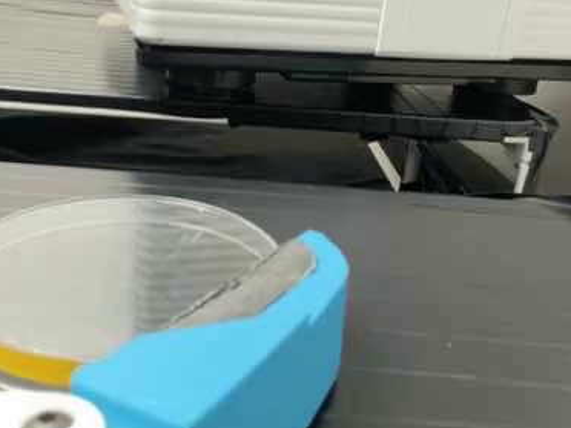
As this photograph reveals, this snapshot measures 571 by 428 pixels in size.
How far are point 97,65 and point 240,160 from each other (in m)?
0.370

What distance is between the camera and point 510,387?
162 mm

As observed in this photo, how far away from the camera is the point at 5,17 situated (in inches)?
27.40

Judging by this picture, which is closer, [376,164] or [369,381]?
[369,381]

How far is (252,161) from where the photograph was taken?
0.879m

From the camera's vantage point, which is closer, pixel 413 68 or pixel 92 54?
pixel 413 68

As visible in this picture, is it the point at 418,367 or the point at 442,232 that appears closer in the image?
the point at 418,367

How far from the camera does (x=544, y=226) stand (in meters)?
0.261

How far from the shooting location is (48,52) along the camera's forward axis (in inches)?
21.56

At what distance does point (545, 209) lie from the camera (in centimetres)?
28.1

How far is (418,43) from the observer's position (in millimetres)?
402

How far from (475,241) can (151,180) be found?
131mm

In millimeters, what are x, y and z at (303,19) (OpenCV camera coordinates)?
(10, -109, 381)

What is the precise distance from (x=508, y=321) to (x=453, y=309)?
0.015m

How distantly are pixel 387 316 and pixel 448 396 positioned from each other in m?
0.034

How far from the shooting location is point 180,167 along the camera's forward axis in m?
0.831

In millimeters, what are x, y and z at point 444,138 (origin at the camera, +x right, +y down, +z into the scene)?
(109, -52, 476)
